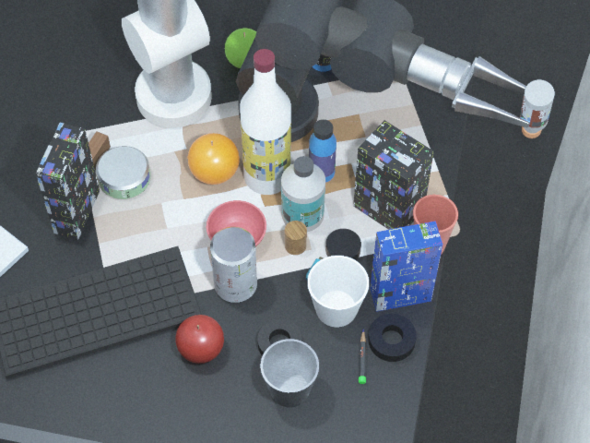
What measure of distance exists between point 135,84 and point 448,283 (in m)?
1.019

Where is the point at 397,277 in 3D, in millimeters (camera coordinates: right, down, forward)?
(149, 81, 1832)

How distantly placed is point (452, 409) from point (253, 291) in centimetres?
90.2

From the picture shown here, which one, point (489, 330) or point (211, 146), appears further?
point (489, 330)

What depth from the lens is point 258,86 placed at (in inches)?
71.66

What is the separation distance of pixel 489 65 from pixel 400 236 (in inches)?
12.35

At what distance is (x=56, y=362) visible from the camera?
6.098 feet

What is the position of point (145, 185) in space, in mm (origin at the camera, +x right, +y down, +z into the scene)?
(-239, -57, 2013)

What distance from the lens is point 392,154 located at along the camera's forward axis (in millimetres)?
1865

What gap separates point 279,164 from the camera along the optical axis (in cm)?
195.8

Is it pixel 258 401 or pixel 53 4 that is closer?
pixel 258 401

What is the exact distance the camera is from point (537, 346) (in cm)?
253.2

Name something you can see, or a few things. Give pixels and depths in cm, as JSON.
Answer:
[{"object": "box", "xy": [405, 266], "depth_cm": 180.7}]

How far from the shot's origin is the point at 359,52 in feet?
6.169

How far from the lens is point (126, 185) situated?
6.519ft

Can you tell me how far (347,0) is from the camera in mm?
2236

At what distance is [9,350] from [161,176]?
1.242 ft

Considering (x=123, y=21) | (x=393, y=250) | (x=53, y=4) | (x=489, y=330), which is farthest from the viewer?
(x=489, y=330)
